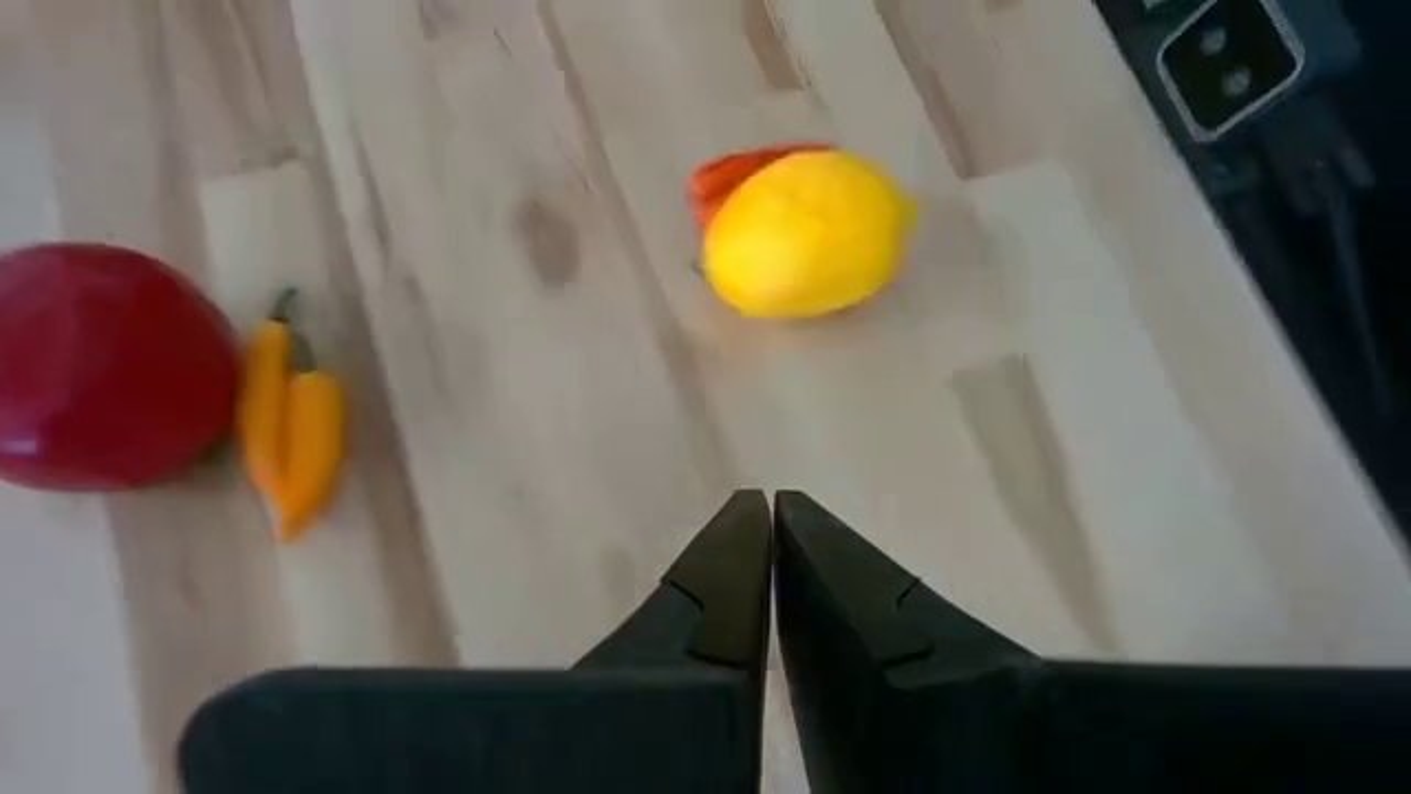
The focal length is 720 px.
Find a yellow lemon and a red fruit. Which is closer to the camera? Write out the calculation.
Yellow lemon: at (805, 234), depth ≈ 21.2 cm
Red fruit: at (120, 356), depth ≈ 17.9 cm
Compare the depths: 17.9 < 21.2
Closer to the camera: red fruit
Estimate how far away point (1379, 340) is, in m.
0.261
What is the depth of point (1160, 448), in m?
0.252
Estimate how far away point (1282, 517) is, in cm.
25.0
